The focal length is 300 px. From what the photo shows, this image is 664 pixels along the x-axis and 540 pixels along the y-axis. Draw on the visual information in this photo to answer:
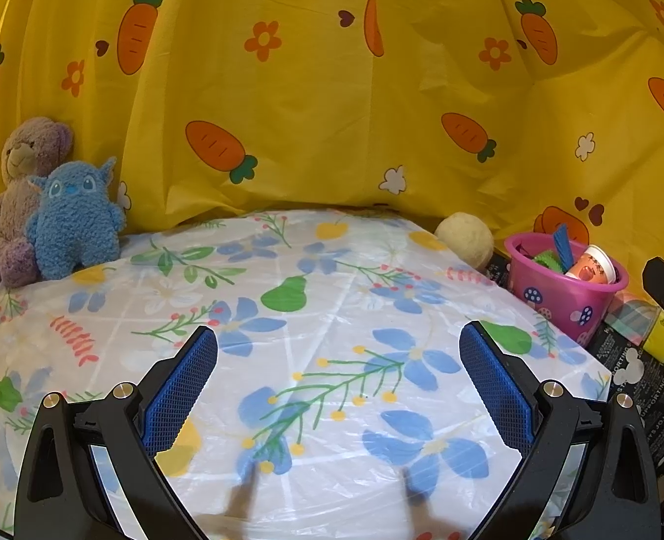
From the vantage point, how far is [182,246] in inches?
18.56

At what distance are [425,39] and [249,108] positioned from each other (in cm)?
42.0

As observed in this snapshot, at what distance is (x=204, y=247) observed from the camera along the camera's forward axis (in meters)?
0.480

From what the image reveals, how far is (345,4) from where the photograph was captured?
346 mm

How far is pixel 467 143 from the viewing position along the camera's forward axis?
0.628 m

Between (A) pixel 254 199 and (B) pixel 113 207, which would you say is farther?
(A) pixel 254 199

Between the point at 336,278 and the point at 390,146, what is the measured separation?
27.5cm

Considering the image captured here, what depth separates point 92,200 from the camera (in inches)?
14.65

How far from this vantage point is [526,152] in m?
0.604

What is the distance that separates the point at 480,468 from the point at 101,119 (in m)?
0.727

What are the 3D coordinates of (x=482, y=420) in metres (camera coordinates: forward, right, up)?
(0.228, 0.138, -0.143)

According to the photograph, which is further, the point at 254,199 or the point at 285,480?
the point at 254,199

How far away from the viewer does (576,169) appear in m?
0.477

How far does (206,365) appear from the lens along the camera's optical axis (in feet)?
0.342

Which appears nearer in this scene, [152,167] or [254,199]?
[152,167]

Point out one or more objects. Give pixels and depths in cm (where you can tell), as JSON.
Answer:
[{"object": "blue plush toy", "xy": [75, 220]}, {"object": "yellow carrot-print curtain", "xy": [343, 80], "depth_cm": 43.1}, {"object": "table", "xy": [293, 326], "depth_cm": 34.4}, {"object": "brown teddy bear", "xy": [13, 208]}]

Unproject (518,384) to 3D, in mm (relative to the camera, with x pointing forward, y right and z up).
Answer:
(69, 52, -34)

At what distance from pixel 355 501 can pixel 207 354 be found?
0.529 ft
